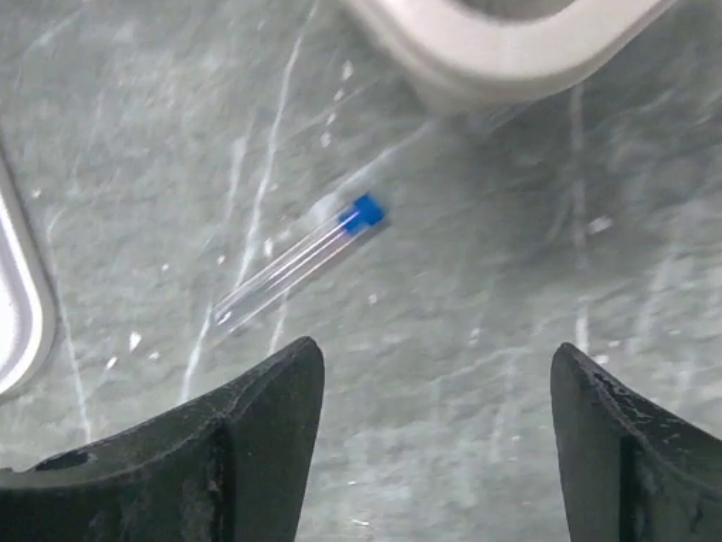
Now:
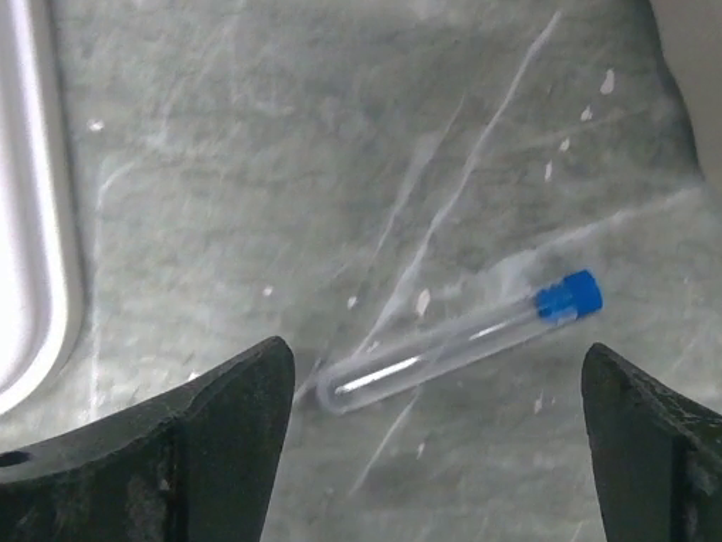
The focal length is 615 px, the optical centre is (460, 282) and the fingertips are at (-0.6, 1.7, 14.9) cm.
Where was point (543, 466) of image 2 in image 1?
[392, 342]
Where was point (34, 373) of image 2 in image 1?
[29, 354]
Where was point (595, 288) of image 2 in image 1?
[376, 203]
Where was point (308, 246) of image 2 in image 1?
[183, 231]
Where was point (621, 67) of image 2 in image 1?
[353, 57]
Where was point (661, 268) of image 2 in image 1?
[430, 180]
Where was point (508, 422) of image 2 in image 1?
[354, 315]
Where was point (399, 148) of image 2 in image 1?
[222, 153]
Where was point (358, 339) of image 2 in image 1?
[232, 282]
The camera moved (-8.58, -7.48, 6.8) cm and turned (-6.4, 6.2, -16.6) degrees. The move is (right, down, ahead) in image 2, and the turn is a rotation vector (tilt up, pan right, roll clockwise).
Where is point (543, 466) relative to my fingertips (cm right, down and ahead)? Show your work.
Match in image 1: (392, 342)
Lens distortion: small
Corrected for the turn = (392, 342) rotated by (6.4, -6.2, 16.6) degrees = (320, 243)
Disparity in x = 320 - 543 = -223 px
Pixels from centre = 320 - 460 = -140 px
Depth = (focal length * move right - pixels from centre * move ahead) / disparity = (615 * (-8.58) - (-140) * 6.8) / (-223) = (-5276.7 - (-952)) / (-223) = -4324.7 / (-223) = 19.4 cm
Right of the camera = (x - centre x) * depth / focal length = (543 - 460) * 19.4 / 615 = 2.6 cm
Down from the camera = (y - centre y) * depth / focal length = (466 - 282) * 19.4 / 615 = 5.8 cm
Offset = (right, down, depth) - fingertips = (2.6, 5.8, 19.4) - (-0.6, 1.7, 14.9) = (3.2, 4.1, 4.5) cm
Would the fingertips close on that exact spot? no
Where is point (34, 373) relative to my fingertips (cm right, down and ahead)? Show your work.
Match in image 1: (29, 354)
Lens distortion: small
Corrected for the turn = (29, 354) rotated by (6.4, -6.2, 16.6) degrees = (-73, 141)
Disparity in y = 141 - 373 = -232 px
Pixels from centre = 141 - 282 = -141 px
Depth = (focal length * move down - pixels from centre * move ahead) / disparity = (615 * (-7.48) - (-141) * 6.8) / (-232) = (-4600.2 - (-958.8)) / (-232) = -3641.4 / (-232) = 15.7 cm
Right of the camera = (x - centre x) * depth / focal length = (34 - 460) * 15.7 / 615 = -10.9 cm
Down from the camera = (y - centre y) * depth / focal length = (373 - 282) * 15.7 / 615 = 2.3 cm
Offset = (right, down, depth) - fingertips = (-10.9, 2.3, 15.7) - (-0.6, 1.7, 14.9) = (-10.3, 0.6, 0.8) cm
Would the fingertips close on that exact spot? no
